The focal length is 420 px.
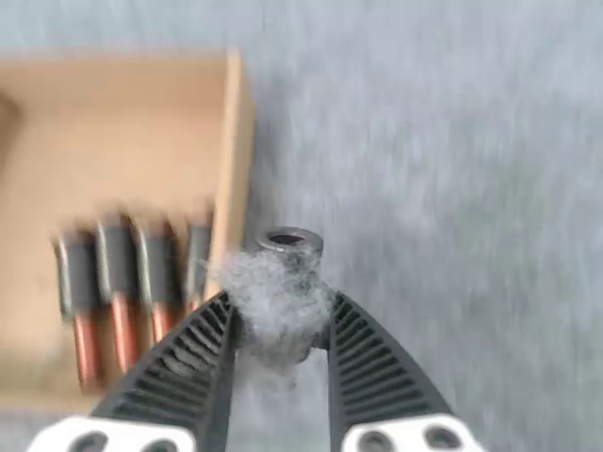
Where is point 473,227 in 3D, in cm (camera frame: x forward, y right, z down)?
(22.4, 8.5, 0.0)

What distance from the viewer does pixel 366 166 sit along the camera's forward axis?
24.8 cm

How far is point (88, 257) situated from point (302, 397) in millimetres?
124

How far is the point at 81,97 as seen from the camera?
24.8 cm

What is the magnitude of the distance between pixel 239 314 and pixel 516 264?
0.156 meters

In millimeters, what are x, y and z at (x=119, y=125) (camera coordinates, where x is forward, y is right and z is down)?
(263, -118, -62)

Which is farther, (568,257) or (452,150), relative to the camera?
(452,150)

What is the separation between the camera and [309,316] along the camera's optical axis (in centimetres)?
11.1

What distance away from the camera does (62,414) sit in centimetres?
19.2

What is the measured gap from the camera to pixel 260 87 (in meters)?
0.284

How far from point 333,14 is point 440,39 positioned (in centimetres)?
7.9

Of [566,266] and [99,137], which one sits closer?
[566,266]

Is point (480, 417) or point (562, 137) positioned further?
point (562, 137)

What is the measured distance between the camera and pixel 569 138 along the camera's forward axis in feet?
0.807

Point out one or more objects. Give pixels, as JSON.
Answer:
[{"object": "sleeve", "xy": [286, 247]}]

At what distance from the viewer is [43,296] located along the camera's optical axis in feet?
0.727

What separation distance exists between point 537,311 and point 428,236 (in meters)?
0.061

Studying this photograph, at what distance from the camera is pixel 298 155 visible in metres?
0.255
